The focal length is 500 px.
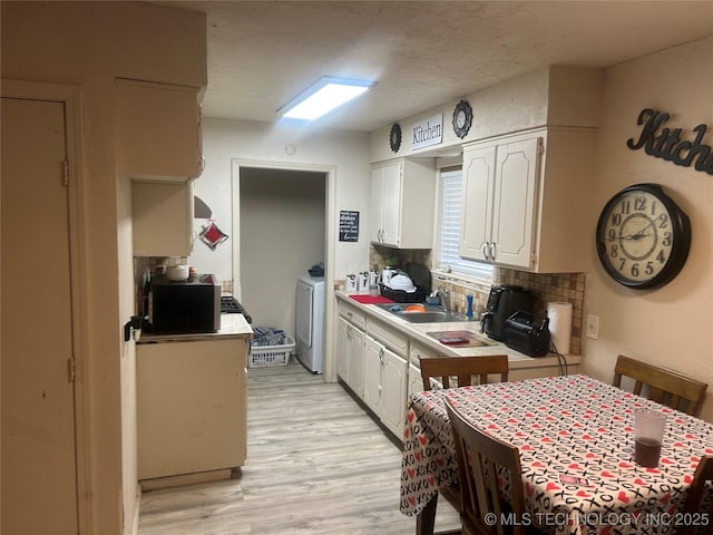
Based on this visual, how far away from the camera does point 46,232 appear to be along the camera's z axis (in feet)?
6.27

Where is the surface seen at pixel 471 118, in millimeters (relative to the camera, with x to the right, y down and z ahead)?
(755, -974, 3256)

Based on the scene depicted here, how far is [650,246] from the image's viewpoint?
2.39m

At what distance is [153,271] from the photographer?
3.86 meters

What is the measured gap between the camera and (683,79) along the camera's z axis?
2270 millimetres

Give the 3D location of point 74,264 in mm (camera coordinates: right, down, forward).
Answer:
(-1107, -11, 1948)

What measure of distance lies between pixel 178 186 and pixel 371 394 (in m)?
2.31

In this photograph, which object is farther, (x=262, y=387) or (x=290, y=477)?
(x=262, y=387)

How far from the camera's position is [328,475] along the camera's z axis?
3201mm

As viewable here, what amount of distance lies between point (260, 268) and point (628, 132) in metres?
4.09

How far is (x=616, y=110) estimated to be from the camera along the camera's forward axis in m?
2.62

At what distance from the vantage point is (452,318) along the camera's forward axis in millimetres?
3854

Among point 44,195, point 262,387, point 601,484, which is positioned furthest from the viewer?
point 262,387

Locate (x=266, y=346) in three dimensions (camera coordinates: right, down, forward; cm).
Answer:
(-97, 85, 538)

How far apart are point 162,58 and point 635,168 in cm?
228

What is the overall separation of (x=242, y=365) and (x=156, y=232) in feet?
3.18

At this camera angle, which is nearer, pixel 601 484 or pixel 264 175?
pixel 601 484

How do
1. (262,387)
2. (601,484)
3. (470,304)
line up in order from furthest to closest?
(262,387)
(470,304)
(601,484)

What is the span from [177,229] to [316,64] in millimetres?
1176

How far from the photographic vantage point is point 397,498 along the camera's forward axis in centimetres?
297

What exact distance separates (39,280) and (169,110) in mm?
845

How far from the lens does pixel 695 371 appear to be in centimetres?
222

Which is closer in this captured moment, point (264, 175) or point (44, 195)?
point (44, 195)
